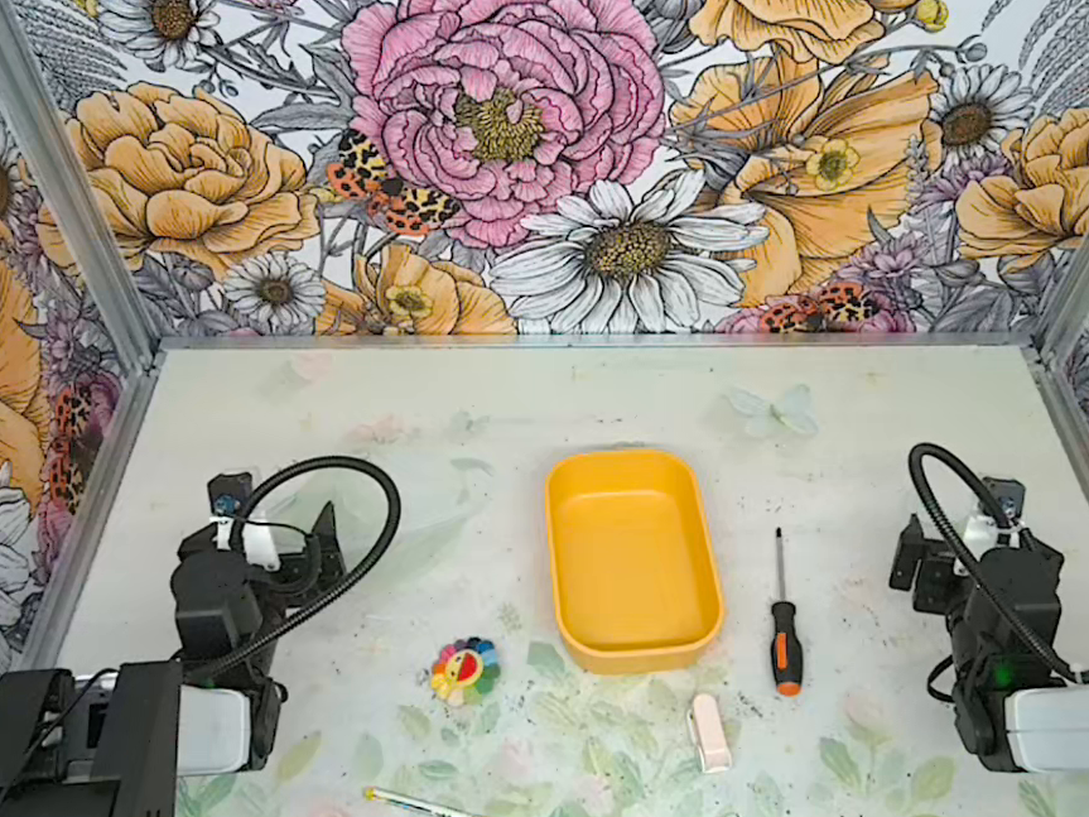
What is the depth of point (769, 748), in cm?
90.5
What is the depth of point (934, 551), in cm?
85.9
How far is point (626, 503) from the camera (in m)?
1.07
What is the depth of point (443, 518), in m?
1.08
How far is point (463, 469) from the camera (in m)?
1.11
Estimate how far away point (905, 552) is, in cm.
88.2
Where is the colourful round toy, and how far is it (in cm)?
(465, 672), 93.0 cm
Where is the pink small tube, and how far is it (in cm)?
(709, 731), 88.1 cm
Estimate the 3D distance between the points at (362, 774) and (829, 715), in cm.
44.7
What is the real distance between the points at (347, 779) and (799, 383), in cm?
70.5
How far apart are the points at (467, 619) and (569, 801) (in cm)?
21.0
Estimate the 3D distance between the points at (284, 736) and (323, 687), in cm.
5.7
